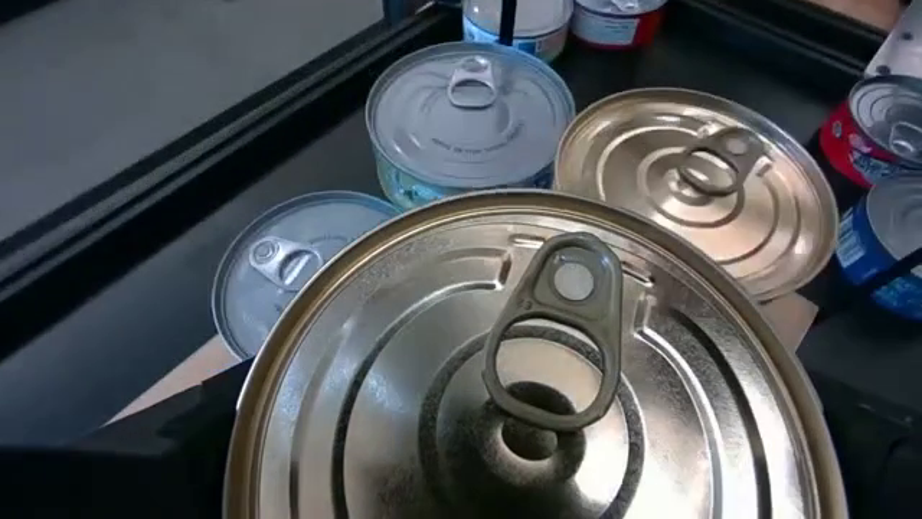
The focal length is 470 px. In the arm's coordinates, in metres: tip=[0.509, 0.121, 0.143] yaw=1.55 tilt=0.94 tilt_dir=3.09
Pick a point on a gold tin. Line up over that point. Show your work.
Gold tin: pixel (533, 362)
Going straight down, the gripper lands at: (508, 345)
Gap right in the image ≈ 0.001 m
Gap up in the image ≈ -0.014 m
Image right, in the arm's axes = (cos(yaw), sin(yaw)) = (cos(1.55), sin(1.55)) = (0.021, 1.000)
Image up, in the arm's axes = (-sin(yaw), cos(yaw)) = (-1.000, 0.021)
Move = gap right × image right + gap up × image up = 0.001 × (0.021, 1.000) + (-0.014) × (-1.000, 0.021) = (0.014, 0.001) m
Goal = tip + move = (0.509, 0.121) + (0.014, 0.001) = (0.523, 0.122) m
Length of the move = √(0.014² + 0.001²) = 0.014 m
Already lined up (within 0.02 m)? 0.014 < 0.02, so yes
